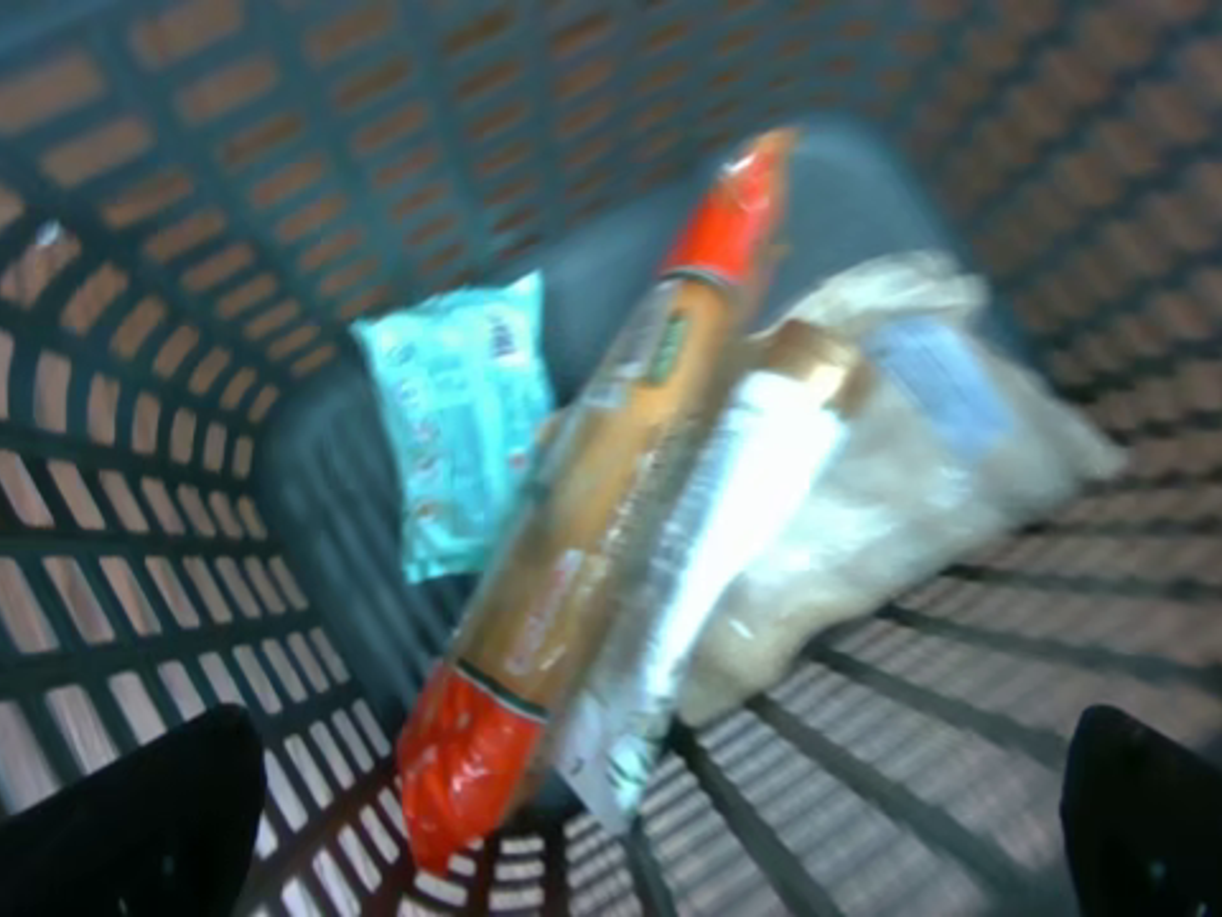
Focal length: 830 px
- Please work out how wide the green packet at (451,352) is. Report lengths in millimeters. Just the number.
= 72
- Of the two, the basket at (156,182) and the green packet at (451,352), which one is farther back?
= green packet
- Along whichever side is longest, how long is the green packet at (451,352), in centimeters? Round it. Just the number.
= 11
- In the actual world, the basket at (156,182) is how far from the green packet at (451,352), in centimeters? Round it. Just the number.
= 15
